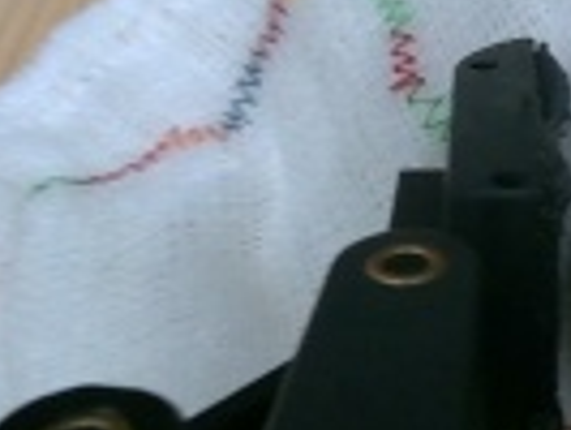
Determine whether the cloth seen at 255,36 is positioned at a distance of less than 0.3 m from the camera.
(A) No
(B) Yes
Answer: B
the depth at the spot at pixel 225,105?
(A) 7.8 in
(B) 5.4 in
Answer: B
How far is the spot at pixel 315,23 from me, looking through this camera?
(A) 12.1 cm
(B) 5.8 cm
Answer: A
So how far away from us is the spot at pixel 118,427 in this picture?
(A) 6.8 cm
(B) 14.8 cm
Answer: A
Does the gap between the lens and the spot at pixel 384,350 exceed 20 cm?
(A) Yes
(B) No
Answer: B
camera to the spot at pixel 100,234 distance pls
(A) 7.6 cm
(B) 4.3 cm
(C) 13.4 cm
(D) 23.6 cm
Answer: C
